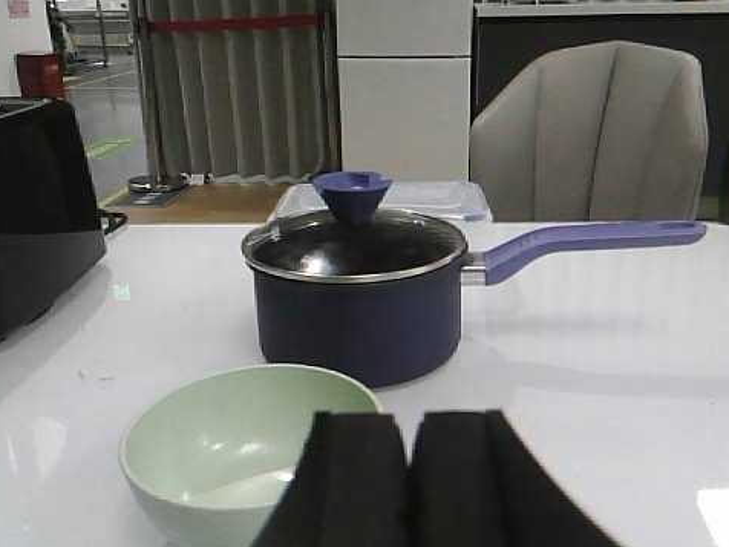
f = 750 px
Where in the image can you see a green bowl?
<224, 451>

